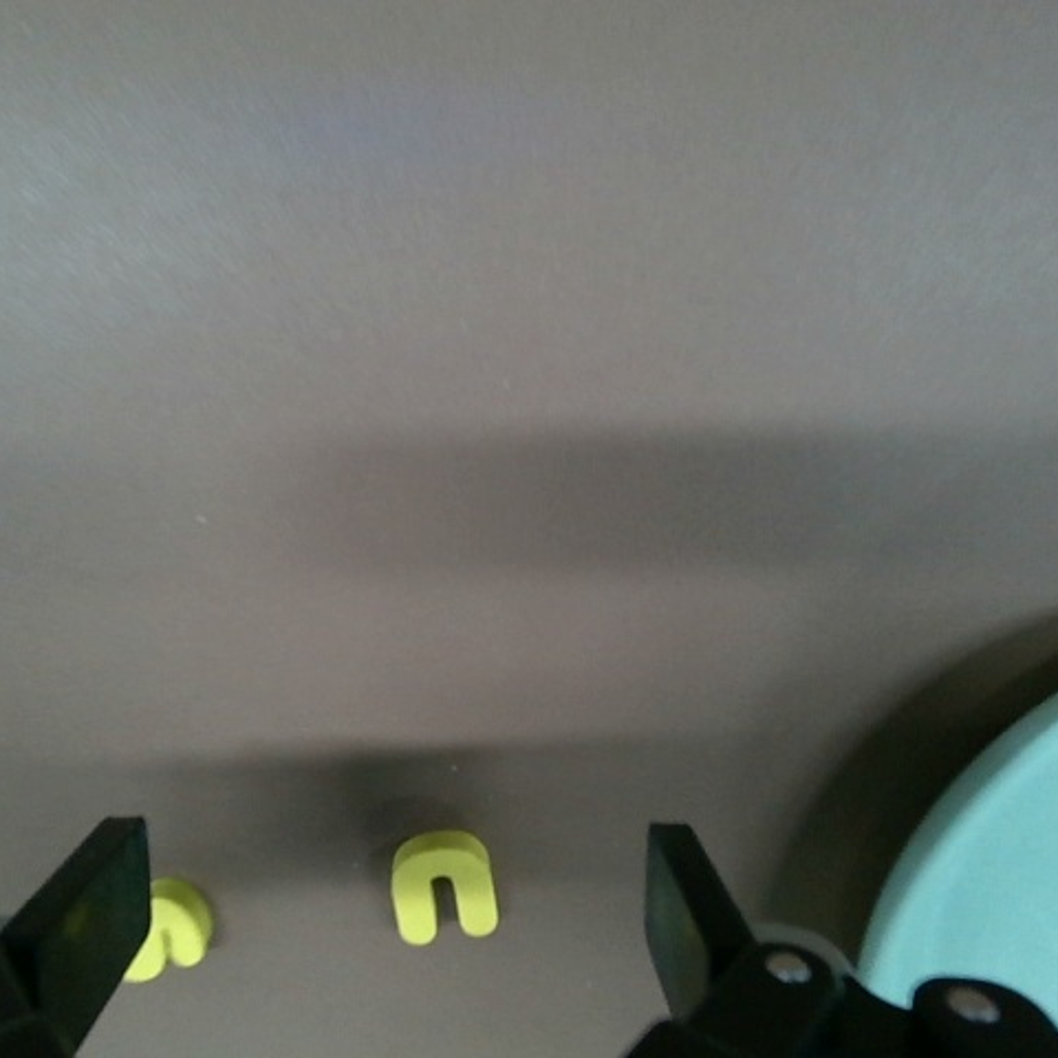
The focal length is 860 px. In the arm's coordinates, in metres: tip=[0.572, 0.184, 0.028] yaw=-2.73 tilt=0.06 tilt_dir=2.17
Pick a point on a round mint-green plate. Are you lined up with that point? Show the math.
Round mint-green plate: at (1026, 882)
Where the gripper would land: (412, 764)
Error right in the image ≈ 0.144 m
Error up in the image ≈ -0.031 m
Image right, in the arm's axes = (cos(yaw), sin(yaw)) = (cos(-2.73), sin(-2.73)) = (-0.916, -0.400)
Image up, in the arm's axes = (-sin(yaw), cos(yaw)) = (0.400, -0.916)
Move = error right × image right + error up × image up = 0.144 × (-0.916, -0.400) + (-0.031) × (0.400, -0.916) = (-0.144, -0.029) m
New position = tip + move = (0.572, 0.184) + (-0.144, -0.029) = (0.428, 0.155) m
Distance to move = √((-0.144)² + (-0.029)²) = 0.147 m
Lined up (within 0.02 m)? 0.147 ≥ 0.02, so no
